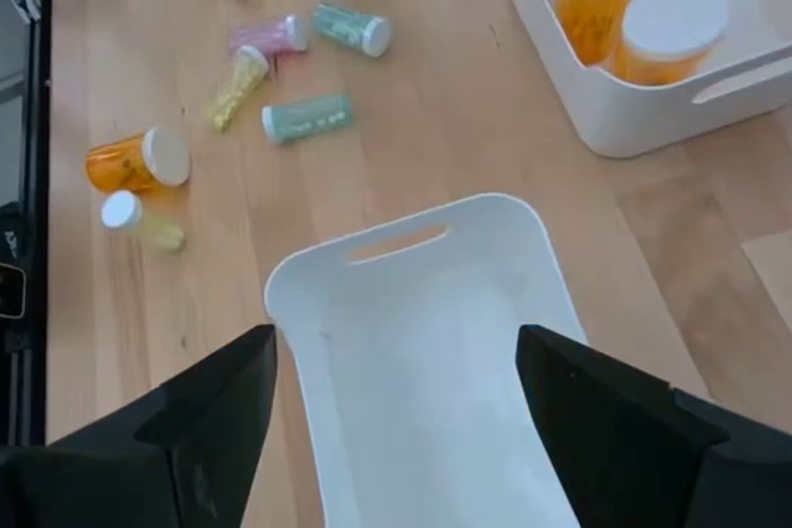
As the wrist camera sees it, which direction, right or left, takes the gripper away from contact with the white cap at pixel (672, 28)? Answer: left
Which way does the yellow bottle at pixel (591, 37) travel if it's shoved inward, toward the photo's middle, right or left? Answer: left
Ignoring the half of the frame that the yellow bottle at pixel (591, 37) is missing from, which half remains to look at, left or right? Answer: right
